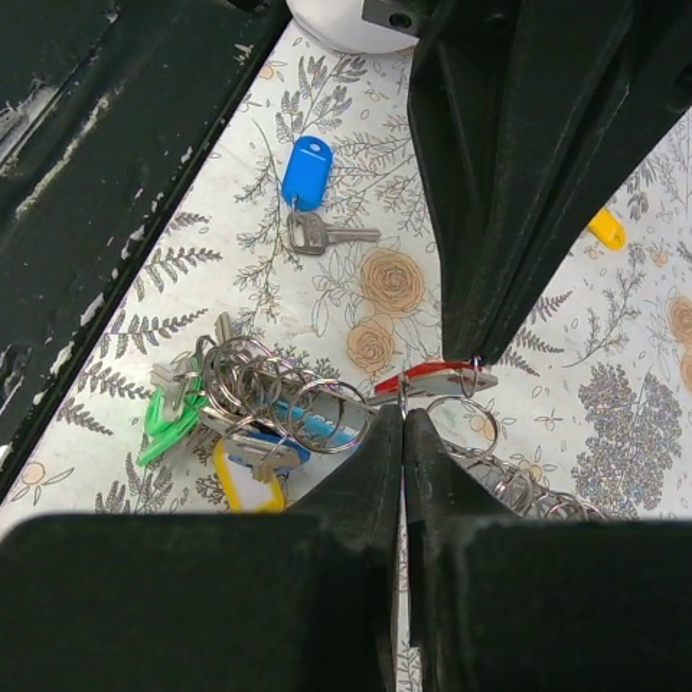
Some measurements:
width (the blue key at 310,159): 22 millimetres.
